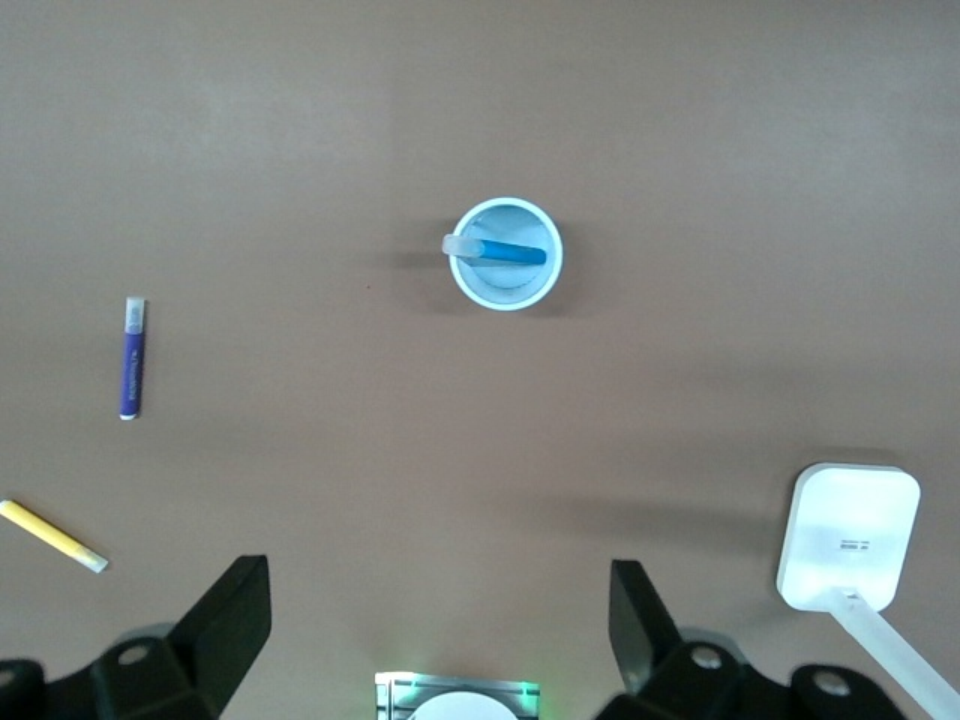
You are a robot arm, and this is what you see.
<question>Shift the hand to face the blue marker at pixel x=503, y=252: how much over and up or down? Measure in inches. Roughly is fine.</question>
<answer>1 inch right, 4 inches up</answer>
<question>Along the approach vector, what's the offset from the TCP to the blue marker at pixel x=503, y=252? Measure in inches. Roughly is fine.</question>
<answer>14 inches</answer>
